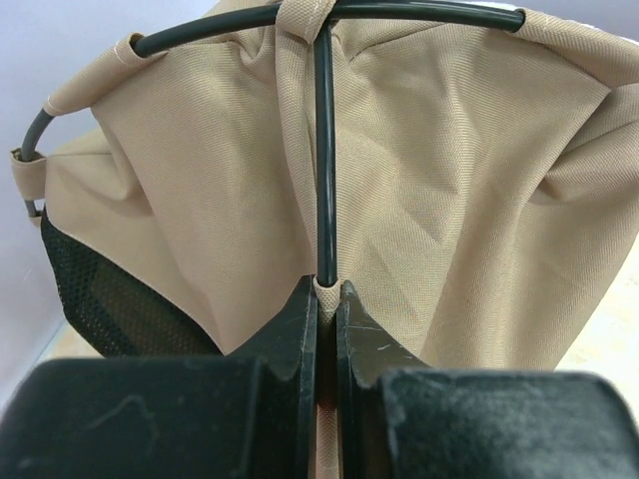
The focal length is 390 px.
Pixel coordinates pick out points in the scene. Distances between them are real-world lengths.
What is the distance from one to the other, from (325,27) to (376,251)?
81mm

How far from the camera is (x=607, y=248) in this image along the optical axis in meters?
0.18

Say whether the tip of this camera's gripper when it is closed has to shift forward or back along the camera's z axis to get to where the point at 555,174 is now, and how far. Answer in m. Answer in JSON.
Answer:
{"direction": "forward", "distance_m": 0.034}

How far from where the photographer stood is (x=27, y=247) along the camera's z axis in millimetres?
375

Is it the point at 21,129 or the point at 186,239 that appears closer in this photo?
the point at 186,239

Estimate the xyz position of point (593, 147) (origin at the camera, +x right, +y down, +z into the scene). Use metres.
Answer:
(0.124, -0.043, 0.177)

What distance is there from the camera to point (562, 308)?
0.19 m

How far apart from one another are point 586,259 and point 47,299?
48.9cm

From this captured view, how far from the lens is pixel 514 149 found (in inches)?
6.69

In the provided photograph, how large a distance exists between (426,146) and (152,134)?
0.11m

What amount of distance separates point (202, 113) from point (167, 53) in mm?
23

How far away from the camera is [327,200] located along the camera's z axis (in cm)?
11.7

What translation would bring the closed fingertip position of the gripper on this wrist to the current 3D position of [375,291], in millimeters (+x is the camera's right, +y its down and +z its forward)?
(19, 1, 3)

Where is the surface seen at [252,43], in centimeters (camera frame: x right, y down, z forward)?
(-2.6, -7.2, 14.1)

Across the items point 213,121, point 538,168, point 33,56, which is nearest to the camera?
point 213,121

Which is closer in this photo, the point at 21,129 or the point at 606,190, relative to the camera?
the point at 606,190

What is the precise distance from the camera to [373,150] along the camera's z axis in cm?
15.8

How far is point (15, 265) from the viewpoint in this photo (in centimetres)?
36.9

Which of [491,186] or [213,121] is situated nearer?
[213,121]

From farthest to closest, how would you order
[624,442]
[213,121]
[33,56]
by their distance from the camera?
[33,56]
[213,121]
[624,442]

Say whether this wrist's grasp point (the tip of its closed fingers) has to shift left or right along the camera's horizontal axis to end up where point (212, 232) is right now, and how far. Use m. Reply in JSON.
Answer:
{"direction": "left", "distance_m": 0.046}

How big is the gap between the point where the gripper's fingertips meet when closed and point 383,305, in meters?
0.02

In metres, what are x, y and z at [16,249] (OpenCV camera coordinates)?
(-0.291, 0.009, 0.364)

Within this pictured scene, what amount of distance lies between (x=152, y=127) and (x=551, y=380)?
0.517 ft

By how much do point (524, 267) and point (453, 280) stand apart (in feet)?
0.13

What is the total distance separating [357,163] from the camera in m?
0.15

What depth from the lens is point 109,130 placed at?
0.519ft
